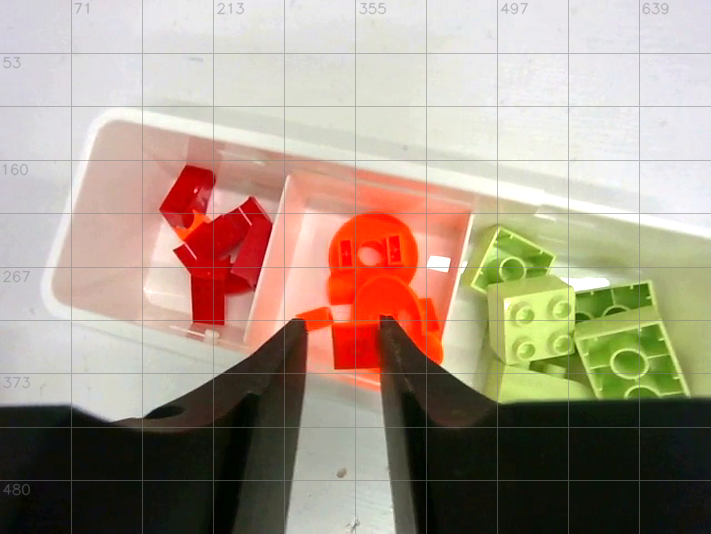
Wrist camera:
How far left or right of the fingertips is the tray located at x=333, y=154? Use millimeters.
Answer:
left by 4 millimetres
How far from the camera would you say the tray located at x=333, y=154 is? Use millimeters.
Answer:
approximately 183 millimetres
